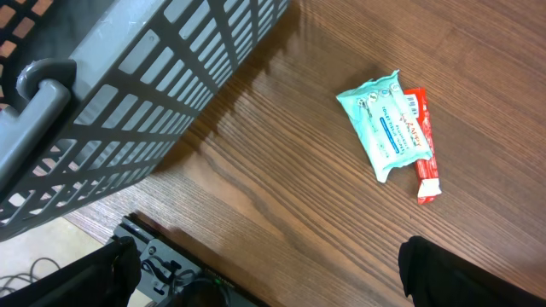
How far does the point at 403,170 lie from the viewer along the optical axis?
0.37 m

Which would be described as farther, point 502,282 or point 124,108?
point 124,108

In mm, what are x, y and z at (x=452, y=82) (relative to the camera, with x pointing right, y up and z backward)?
(243, 98, -373)

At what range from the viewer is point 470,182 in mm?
369

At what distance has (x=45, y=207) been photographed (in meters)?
0.17

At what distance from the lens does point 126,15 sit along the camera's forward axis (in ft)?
0.42

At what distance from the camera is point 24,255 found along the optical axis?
386 millimetres

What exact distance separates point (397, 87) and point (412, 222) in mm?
180

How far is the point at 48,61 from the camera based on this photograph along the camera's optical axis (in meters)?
0.12

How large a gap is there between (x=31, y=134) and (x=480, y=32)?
490 mm

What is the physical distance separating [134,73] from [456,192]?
15.79 inches

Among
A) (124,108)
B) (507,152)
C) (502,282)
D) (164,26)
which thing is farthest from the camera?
(507,152)

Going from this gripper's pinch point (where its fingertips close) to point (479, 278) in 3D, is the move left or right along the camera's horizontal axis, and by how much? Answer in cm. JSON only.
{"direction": "right", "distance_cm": 5.0}

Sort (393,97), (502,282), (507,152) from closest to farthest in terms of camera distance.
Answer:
(502,282) < (393,97) < (507,152)

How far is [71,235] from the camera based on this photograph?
0.38 m

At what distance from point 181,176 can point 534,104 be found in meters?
0.49

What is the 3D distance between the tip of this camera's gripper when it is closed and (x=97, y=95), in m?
0.12

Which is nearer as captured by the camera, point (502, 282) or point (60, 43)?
point (502, 282)

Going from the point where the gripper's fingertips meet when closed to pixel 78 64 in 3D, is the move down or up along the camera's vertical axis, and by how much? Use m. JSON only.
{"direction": "up", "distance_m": 0.075}

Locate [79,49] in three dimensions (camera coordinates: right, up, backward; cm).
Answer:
(-8.9, 4.8, -12.6)

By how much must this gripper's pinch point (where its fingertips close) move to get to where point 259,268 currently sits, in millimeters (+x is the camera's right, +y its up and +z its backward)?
(-18, -121, -279)

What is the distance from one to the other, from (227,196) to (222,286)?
11.2 cm

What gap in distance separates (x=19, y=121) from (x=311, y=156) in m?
0.30

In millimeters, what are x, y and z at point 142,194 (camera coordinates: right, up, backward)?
(-180, -56, -380)

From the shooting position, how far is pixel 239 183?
377 mm

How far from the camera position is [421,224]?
1.212ft

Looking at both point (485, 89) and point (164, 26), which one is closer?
point (164, 26)
